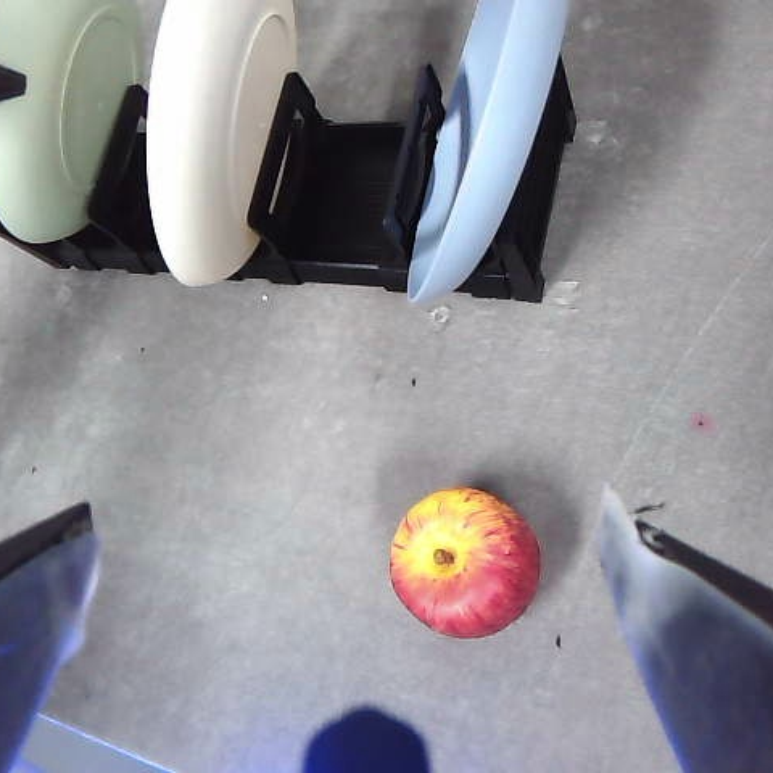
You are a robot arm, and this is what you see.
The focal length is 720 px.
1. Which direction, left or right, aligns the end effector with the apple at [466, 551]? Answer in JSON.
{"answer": "right"}
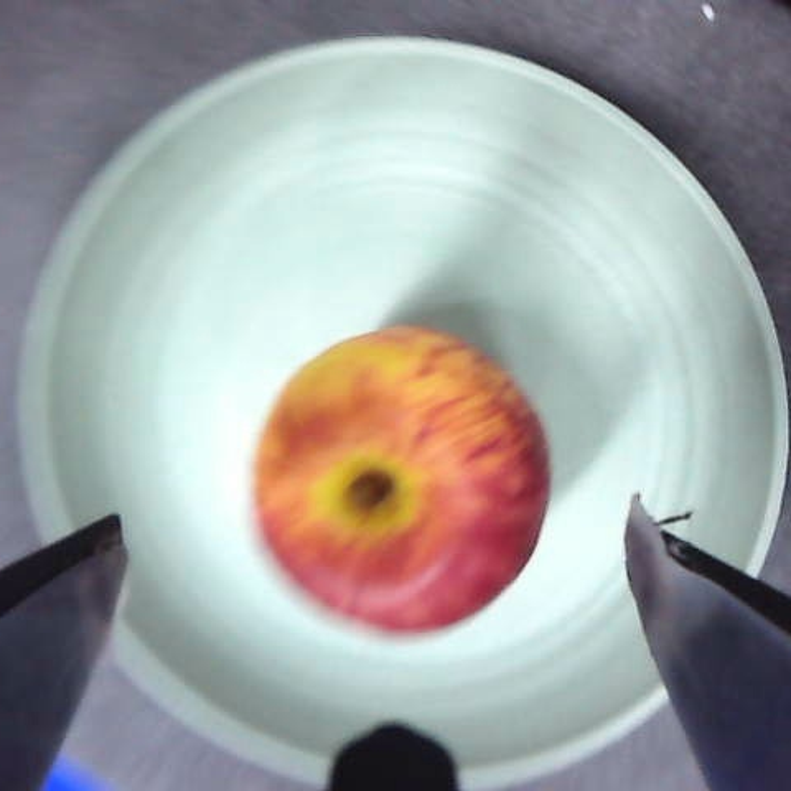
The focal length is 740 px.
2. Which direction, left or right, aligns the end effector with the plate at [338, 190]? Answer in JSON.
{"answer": "left"}
